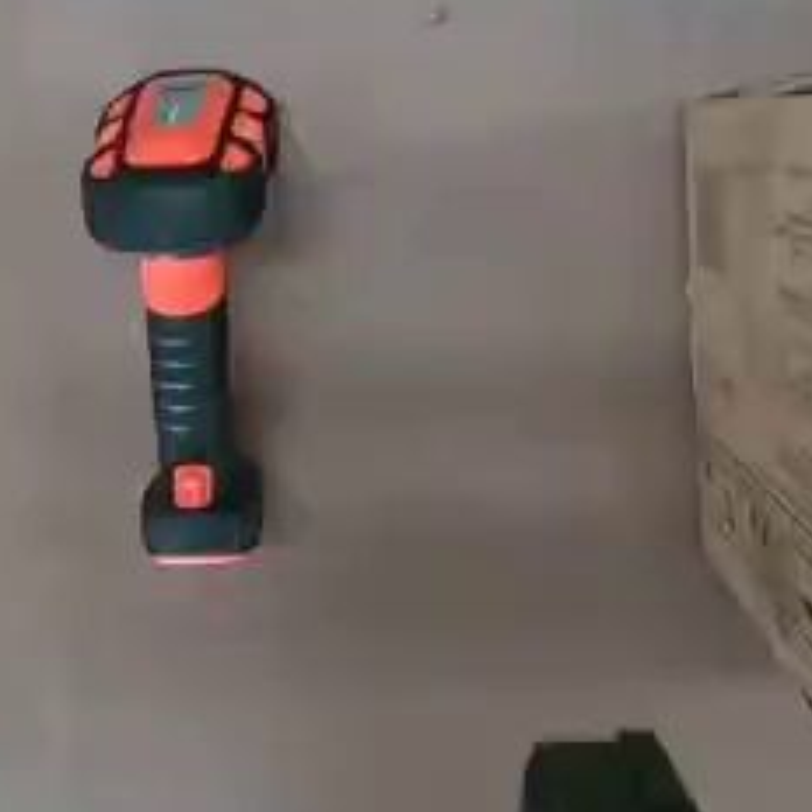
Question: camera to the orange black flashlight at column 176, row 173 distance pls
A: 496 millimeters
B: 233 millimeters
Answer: A

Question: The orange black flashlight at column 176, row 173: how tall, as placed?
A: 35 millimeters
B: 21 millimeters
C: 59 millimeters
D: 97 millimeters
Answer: D

